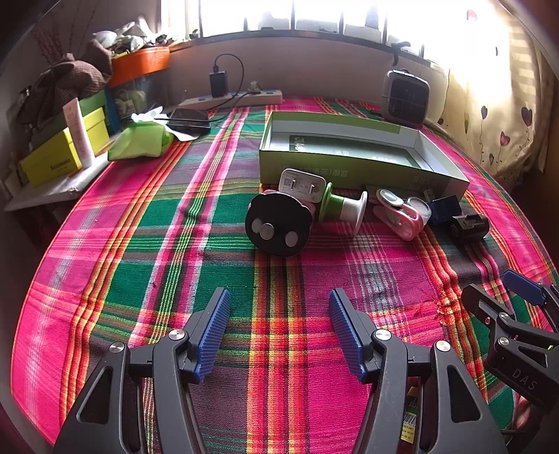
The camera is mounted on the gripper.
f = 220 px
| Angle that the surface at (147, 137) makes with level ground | 76° |
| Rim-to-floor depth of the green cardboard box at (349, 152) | 1.3 inches |
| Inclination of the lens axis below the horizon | 45° |
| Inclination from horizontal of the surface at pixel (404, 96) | 84° |
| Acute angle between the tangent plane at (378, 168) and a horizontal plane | 87° |
